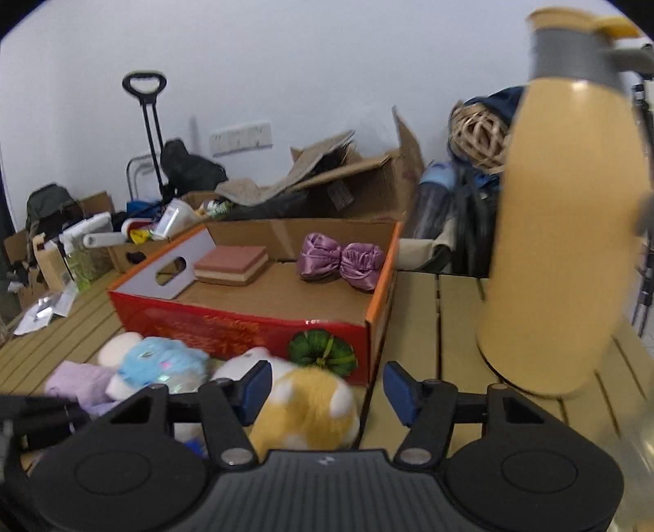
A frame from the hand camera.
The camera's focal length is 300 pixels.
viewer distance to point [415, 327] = 0.310 m
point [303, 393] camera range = 0.180 m
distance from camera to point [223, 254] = 0.448 m
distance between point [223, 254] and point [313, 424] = 0.349 m
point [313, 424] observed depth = 0.165 m
